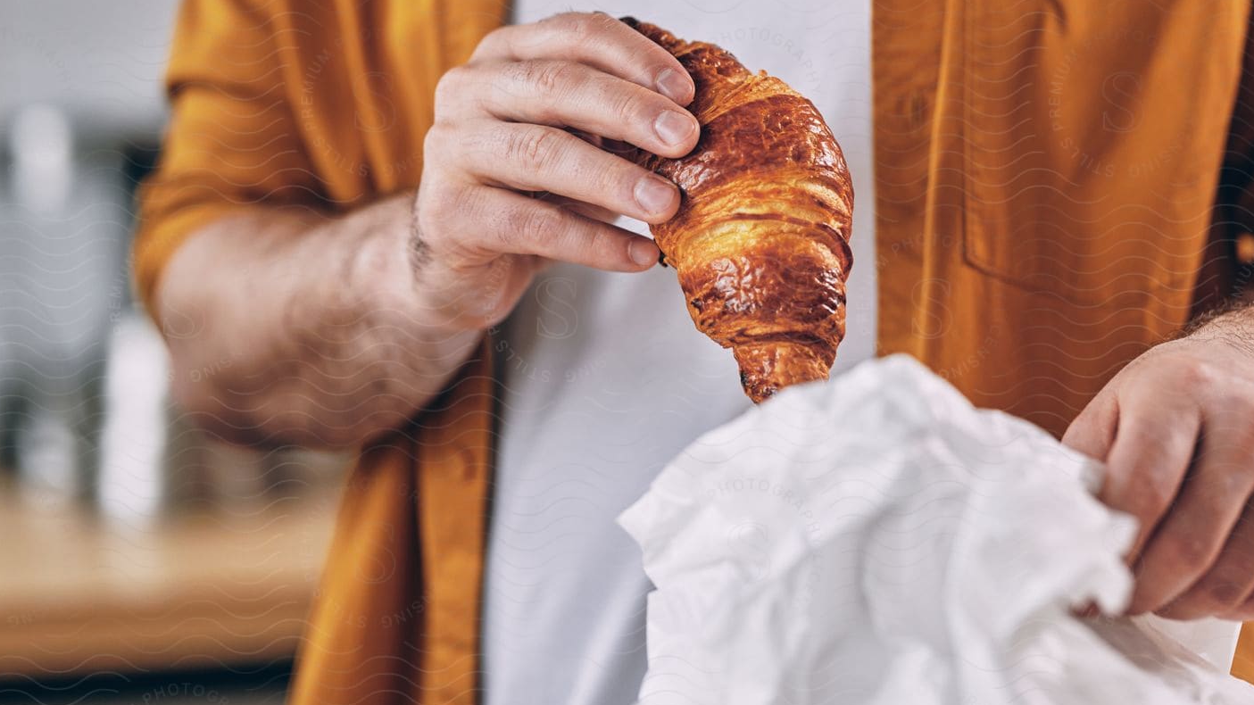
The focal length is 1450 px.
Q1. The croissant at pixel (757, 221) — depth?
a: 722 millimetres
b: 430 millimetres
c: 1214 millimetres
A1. b

